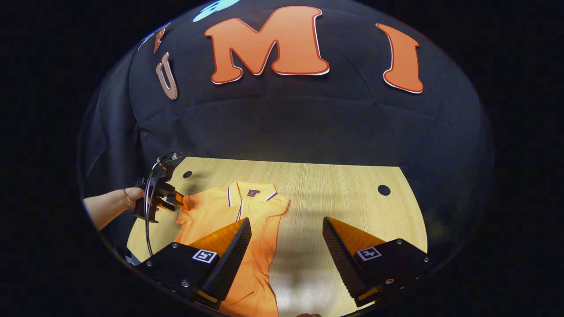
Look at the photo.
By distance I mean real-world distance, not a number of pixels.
The direct distance between point (x=194, y=238) and point (x=233, y=75) works out to fifty-eight centimetres.
Measured from the camera, the closer of point (x=252, y=263) and point (x=233, y=75) is point (x=252, y=263).
Between point (x=194, y=238) and point (x=388, y=130), the more distant from the lens is point (x=388, y=130).
The segment joining point (x=272, y=99) and point (x=388, y=130) has a length of forty-one centimetres.
